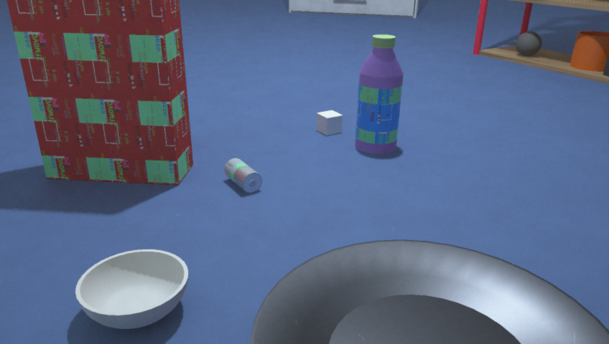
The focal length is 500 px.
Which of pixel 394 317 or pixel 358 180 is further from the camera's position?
pixel 358 180

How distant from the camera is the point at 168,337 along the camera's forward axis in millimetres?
368

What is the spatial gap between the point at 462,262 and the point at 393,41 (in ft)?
1.104

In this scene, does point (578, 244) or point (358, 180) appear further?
point (358, 180)

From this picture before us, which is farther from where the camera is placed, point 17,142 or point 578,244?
point 17,142

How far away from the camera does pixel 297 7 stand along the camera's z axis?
6.879 ft

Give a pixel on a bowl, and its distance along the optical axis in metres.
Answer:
(132, 288), 0.412 metres

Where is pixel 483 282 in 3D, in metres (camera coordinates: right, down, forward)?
(0.148, 0.092, 0.412)

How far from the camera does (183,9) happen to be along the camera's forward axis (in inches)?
85.18

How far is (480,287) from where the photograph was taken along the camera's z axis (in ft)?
1.342

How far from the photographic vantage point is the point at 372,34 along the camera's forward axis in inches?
64.52

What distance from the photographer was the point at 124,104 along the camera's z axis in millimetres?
560

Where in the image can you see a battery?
[243, 175]

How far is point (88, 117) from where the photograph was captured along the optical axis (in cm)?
57.0

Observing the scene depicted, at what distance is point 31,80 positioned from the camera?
1.828 ft

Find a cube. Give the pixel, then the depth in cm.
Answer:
[329,122], 75.4 cm

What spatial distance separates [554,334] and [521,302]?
0.036 metres

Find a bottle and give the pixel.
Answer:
(379,98)

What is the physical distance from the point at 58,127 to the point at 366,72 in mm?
385

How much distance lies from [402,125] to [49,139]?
20.11 inches

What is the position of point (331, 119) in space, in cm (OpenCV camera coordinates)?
(4.1, -8.0, 75.4)
